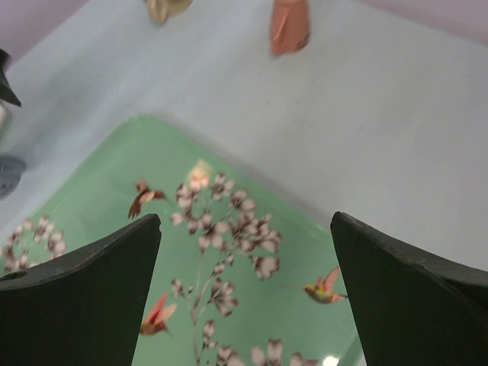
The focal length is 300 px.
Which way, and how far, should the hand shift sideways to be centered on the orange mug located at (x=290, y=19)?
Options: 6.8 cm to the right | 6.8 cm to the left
6.8 cm to the right
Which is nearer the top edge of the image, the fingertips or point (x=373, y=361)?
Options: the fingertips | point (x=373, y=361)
the fingertips
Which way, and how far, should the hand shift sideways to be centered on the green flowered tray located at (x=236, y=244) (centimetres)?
1.2 cm to the left
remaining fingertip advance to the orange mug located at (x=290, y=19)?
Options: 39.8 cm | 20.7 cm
39.8 cm
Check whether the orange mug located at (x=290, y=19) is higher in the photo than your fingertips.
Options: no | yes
yes
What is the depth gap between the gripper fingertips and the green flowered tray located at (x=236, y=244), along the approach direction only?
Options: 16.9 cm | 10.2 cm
10.2 cm
